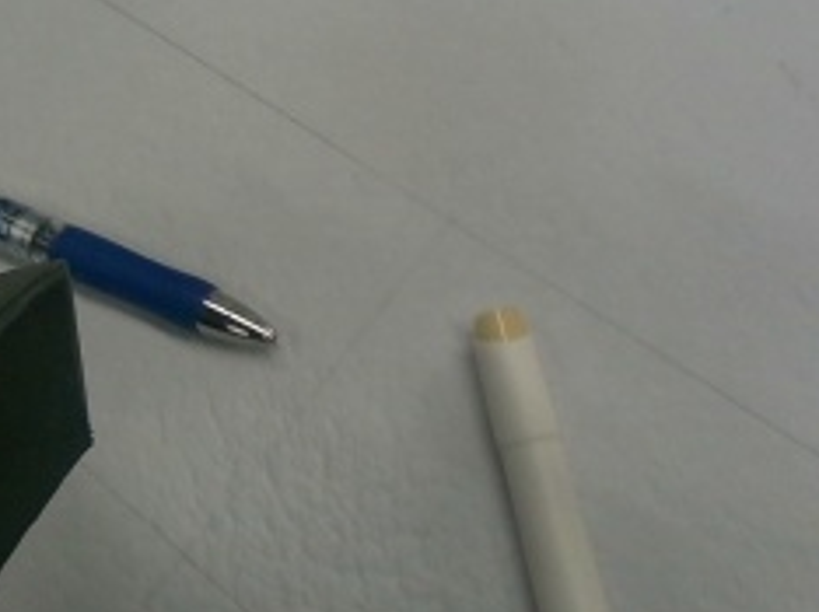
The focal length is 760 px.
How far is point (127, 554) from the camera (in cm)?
15.4
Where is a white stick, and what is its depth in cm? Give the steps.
Pixel: (519, 407)
Opposite edges: (511, 496), (569, 481)
Span in pixels = sqrt((569 - 511)**2 + (496 - 481)**2) = 60 px
Real span ~ 1.2 cm
Distance from the camera = focal length * real span / span in pixels = 760 * 1.2 / 60 = 15.2 cm
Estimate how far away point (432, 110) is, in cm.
19.6
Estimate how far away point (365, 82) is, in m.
0.200
